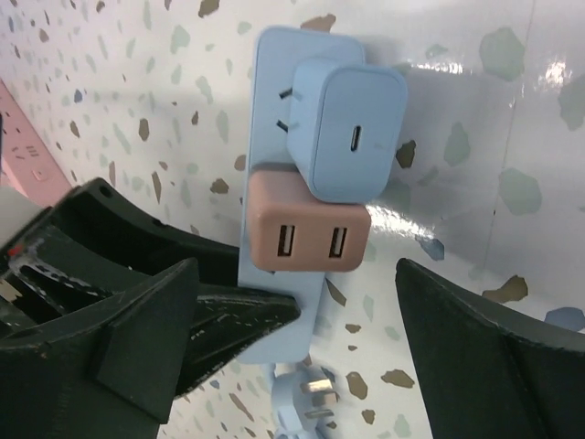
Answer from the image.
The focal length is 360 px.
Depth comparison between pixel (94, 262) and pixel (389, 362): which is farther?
Pixel (389, 362)
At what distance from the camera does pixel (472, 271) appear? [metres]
Approx. 0.155 m
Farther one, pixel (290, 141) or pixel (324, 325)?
Pixel (324, 325)
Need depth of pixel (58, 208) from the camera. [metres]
Approx. 0.171 m
